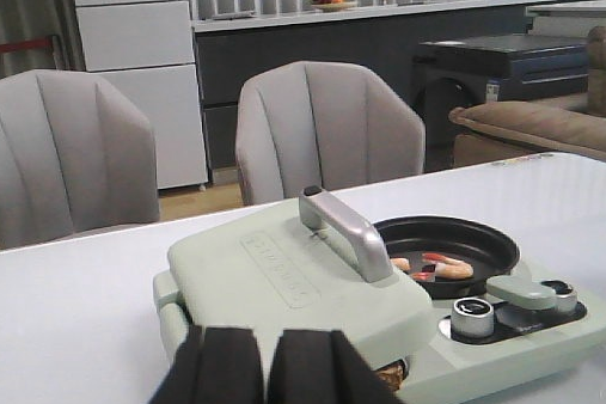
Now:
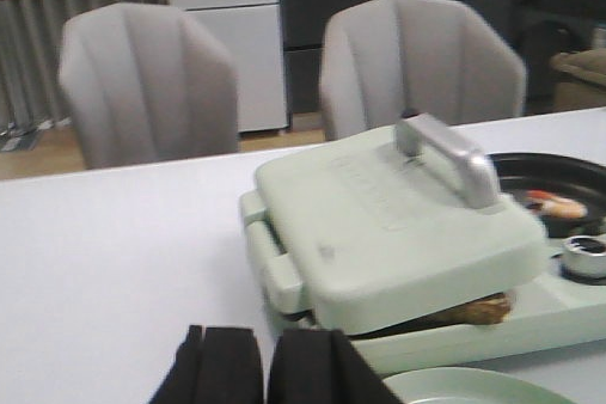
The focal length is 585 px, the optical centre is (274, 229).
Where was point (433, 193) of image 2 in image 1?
[332, 267]
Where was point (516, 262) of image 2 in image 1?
[408, 332]
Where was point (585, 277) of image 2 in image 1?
[471, 338]
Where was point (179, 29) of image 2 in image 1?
[95, 94]
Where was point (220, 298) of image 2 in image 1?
[136, 382]
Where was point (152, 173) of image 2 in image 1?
[67, 249]
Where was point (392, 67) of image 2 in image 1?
[303, 128]
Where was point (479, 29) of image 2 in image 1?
[380, 92]
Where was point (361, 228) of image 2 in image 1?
[268, 307]
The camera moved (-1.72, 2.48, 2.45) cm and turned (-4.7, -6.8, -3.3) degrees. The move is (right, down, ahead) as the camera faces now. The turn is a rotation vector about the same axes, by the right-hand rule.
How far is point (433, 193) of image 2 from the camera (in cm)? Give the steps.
Match in image 1: (332, 267)
Lens distortion: small
With the camera's turn undone = (332, 267) rotated by (4.7, 6.8, 3.3) degrees = (402, 225)
Disparity in y = 225 − 193 = 32 px
Pixels from centre = 225 − 229 = -4 px
Depth = (focal length × move down − pixels from centre × move ahead) / disparity = (585 × 2.48 − (-4) × 2.45) / 32 = (1450.8 − (-9.8)) / 32 = 1460.6 / 32 = 45.6 cm
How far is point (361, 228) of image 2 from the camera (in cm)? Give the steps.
Match in image 1: (268, 307)
Lens distortion: small
With the camera's turn undone = (268, 307) rotated by (4.7, 6.8, 3.3) degrees = (334, 260)
Disparity in y = 260 − 228 = 32 px
Pixels from centre = 260 − 229 = 31 px
Depth = (focal length × move down − pixels from centre × move ahead) / disparity = (585 × 2.48 − 31 × 2.45) / 32 = (1450.8 − 75.95) / 32 = 1374.85 / 32 = 43.0 cm
